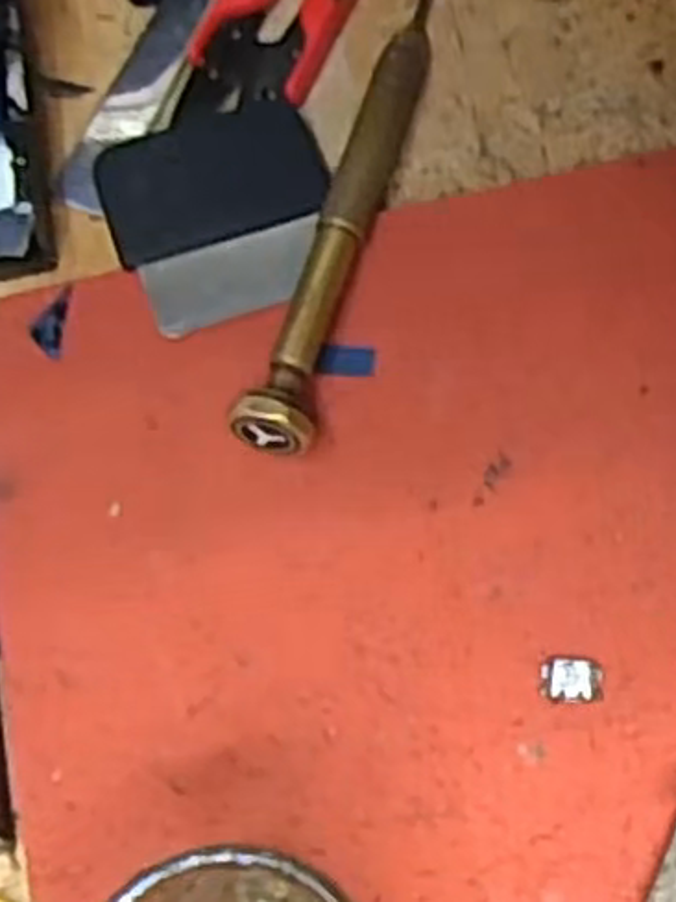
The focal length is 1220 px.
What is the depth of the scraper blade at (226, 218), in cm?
22.4
